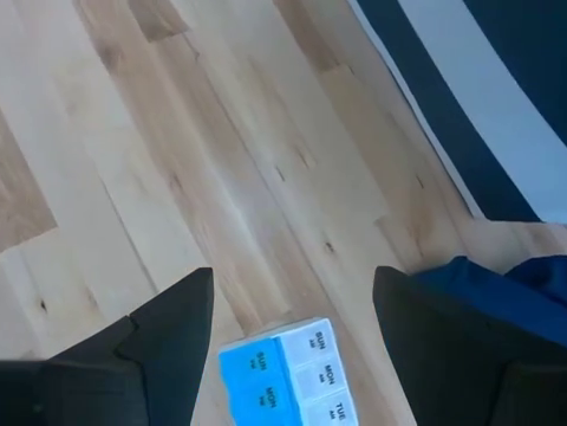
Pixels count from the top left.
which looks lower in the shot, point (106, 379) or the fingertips point (106, 379)
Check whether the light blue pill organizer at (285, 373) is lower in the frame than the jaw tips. yes
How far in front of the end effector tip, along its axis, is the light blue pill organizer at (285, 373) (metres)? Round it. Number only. 0.13
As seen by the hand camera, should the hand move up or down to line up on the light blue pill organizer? down
